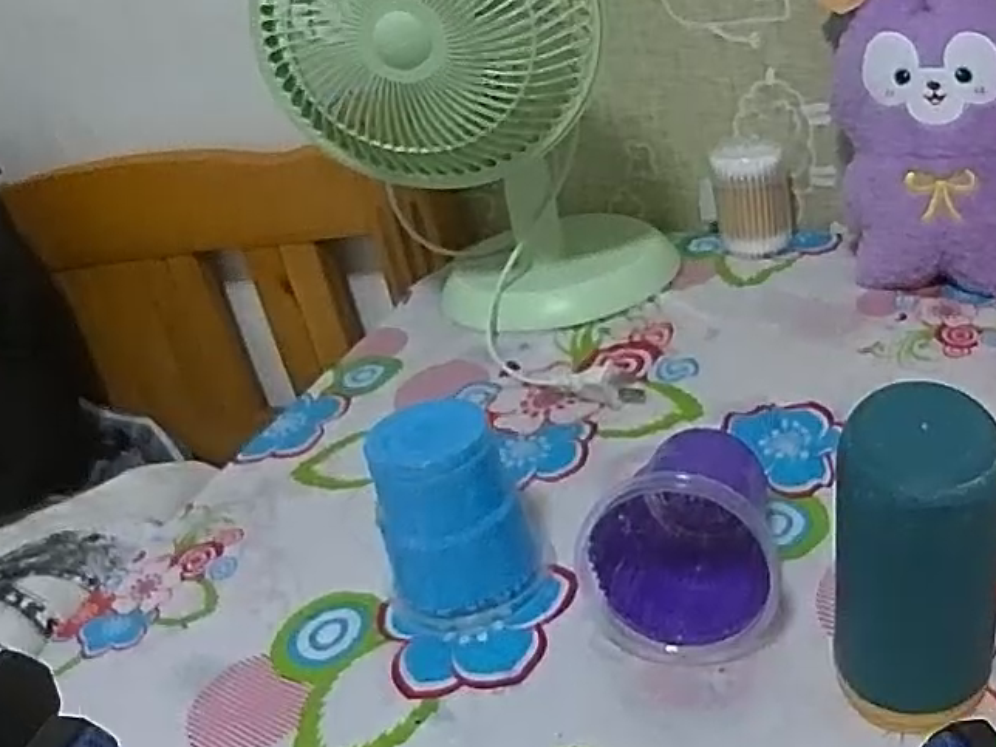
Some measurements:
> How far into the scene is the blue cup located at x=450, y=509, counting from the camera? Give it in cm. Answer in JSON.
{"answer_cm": 38.2}
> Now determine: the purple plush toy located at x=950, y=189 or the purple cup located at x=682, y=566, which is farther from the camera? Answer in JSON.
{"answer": "purple plush toy"}
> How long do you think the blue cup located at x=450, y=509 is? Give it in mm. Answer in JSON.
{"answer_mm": 94}
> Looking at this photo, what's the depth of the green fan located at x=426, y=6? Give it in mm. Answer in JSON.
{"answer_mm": 489}
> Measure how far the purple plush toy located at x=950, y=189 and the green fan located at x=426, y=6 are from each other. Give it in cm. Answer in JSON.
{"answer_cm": 33.0}
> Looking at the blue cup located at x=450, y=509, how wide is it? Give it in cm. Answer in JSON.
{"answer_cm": 6.1}
